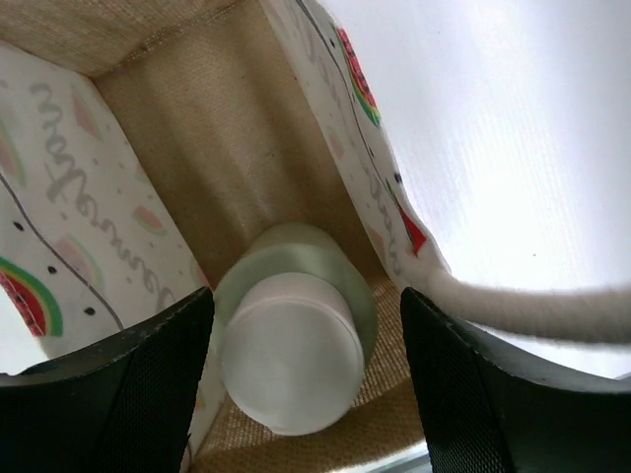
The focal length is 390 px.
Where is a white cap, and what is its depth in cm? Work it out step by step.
Position in the image: (290, 352)
Endpoints: (265, 279), (313, 431)
Apparent size = sqrt((313 - 265)^2 + (431 - 279)^2) = 159 px
True size ≈ 4.9 cm
Depth = focal length * true size / apparent size = 390 * 4.9 / 159 = 12.0 cm
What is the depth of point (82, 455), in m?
0.066
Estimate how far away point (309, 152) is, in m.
0.258
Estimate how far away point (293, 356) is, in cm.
11.3
